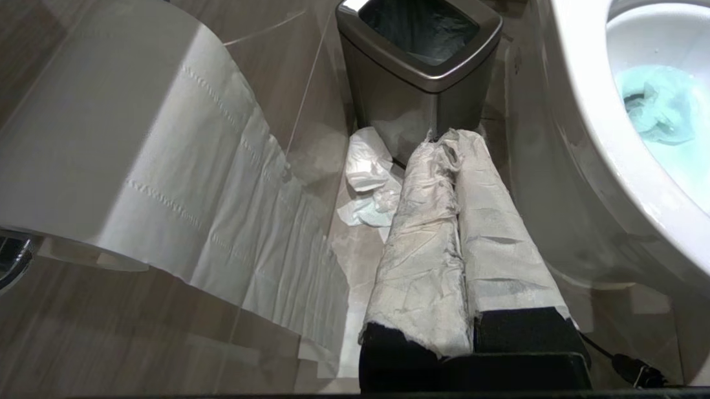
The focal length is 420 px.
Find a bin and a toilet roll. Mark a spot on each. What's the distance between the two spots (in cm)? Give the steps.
Bin: pixel (420, 31), depth ≈ 72.5 cm
Toilet roll: pixel (144, 174), depth ≈ 15.6 cm
Difference in the image plane ≈ 26.8 cm
Depth difference = 72.5 - 15.6 = 56.9 cm
Straight-line distance = √(difference in the image plane² + depth difference²) = √(26.8² + 56.9²) = 62.9 cm
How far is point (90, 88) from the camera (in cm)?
15.3
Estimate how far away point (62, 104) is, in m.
0.15
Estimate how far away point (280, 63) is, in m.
0.49
